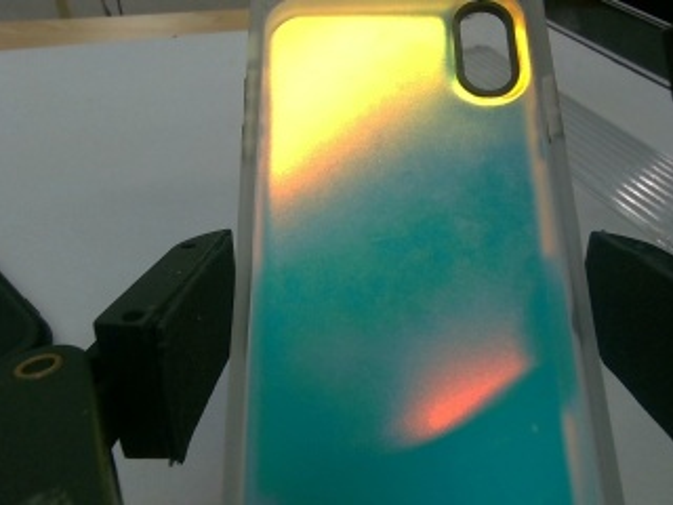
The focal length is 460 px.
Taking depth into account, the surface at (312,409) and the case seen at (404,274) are 0.029 meters apart.
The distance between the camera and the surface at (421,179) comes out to 0.089 meters.
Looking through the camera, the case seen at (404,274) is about 0.084 meters away.
